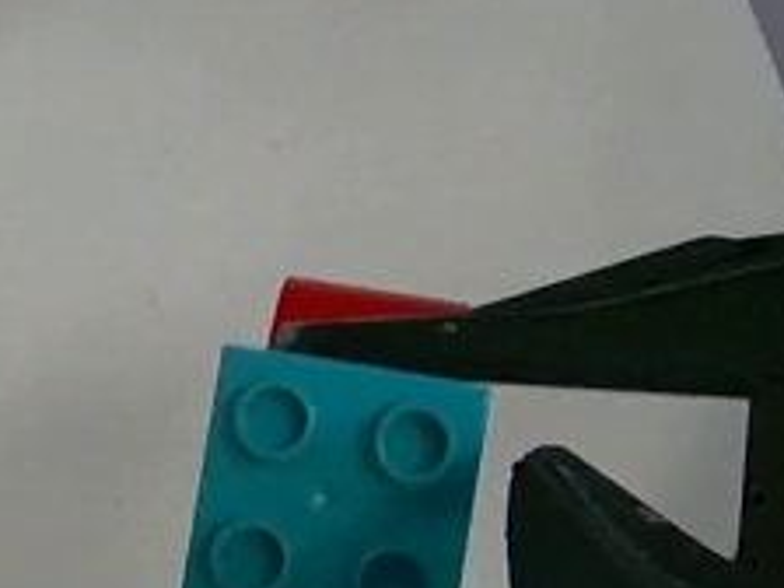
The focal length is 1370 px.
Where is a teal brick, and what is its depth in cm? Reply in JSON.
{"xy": [327, 498], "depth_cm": 15.7}
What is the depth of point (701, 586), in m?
0.100
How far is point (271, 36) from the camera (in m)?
0.464
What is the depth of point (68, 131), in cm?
41.0
